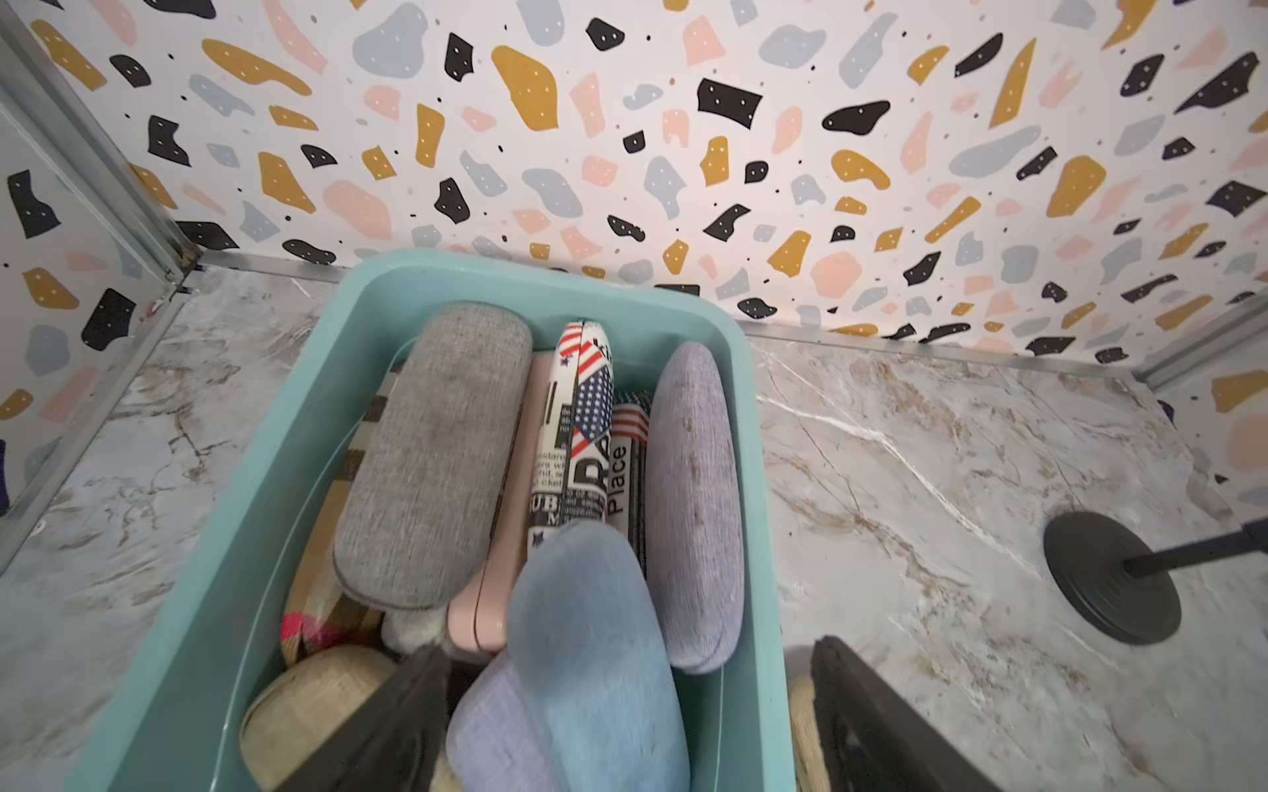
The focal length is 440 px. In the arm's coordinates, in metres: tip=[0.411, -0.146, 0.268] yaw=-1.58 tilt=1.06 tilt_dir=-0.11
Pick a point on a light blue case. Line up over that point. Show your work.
Light blue case: pixel (592, 658)
Spot straight below the gripper: (591, 688)
Offset right in the picture ≈ 0.000 m
Offset up in the picture ≈ 0.009 m
Picture right, in the arm's axes = (cos(yaw), sin(yaw)) = (cos(-1.58), sin(-1.58)) = (-0.009, -1.000)
Picture up, in the arm's axes = (-sin(yaw), cos(yaw)) = (1.000, -0.009)
Move = offset right × picture right + offset up × picture up = 0.000 × (-0.009, -1.000) + 0.009 × (1.000, -0.009) = (0.009, 0.000) m
Target = tip + move = (0.411, -0.146) + (0.009, 0.000) = (0.420, -0.146) m
Length of the move = √(0.009² + 0.000²) = 0.009 m
Lined up before moving (within 0.02 m)? 0.009 < 0.02, so yes
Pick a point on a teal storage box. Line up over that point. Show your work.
Teal storage box: pixel (206, 616)
Spot straight below the gripper: (591, 688)
Offset right in the picture ≈ -0.139 m
Offset up in the picture ≈ 0.022 m
Picture right, in the arm's axes = (cos(yaw), sin(yaw)) = (cos(-1.58), sin(-1.58)) = (-0.009, -1.000)
Picture up, in the arm's axes = (-sin(yaw), cos(yaw)) = (1.000, -0.009)
Move = offset right × picture right + offset up × picture up = -0.139 × (-0.009, -1.000) + 0.022 × (1.000, -0.009) = (0.023, 0.139) m
Target = tip + move = (0.411, -0.146) + (0.023, 0.139) = (0.434, -0.007) m
Length of the move = √(0.023² + 0.139²) = 0.141 m
Lined up before moving (within 0.02 m)? 0.141 ≥ 0.02, so no
